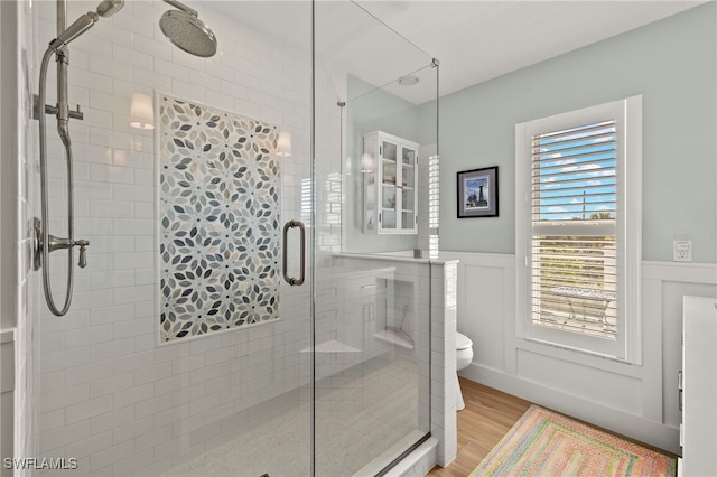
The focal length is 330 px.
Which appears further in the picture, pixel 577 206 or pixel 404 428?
pixel 577 206

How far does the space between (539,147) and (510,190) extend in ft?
1.20

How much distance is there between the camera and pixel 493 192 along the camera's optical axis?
2670 mm

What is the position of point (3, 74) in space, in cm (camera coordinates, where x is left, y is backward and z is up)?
(67, -63, 31)

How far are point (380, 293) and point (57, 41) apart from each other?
163 cm

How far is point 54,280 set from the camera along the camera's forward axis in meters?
1.24

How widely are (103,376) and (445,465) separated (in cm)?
171

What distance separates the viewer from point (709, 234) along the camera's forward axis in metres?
1.82

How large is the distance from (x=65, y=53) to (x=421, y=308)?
190 centimetres

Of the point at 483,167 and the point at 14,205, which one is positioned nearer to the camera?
the point at 14,205

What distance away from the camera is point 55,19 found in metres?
1.23

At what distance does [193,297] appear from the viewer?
1553 mm

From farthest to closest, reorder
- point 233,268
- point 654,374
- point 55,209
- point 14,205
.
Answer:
point 654,374, point 233,268, point 55,209, point 14,205

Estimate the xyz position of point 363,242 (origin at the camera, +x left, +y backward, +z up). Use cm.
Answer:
(-3, -173, -2)

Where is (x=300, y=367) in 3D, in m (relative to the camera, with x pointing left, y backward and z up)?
(0.30, -1.73, -0.67)

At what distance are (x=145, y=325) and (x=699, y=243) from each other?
9.42 feet

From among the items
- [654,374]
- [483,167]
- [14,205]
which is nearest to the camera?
[14,205]

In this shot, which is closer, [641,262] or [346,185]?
[346,185]

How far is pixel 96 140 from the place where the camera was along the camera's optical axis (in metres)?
1.31

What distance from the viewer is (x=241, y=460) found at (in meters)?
1.60

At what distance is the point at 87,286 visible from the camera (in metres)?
1.31

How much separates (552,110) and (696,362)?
1899mm

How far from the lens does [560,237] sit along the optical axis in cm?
232
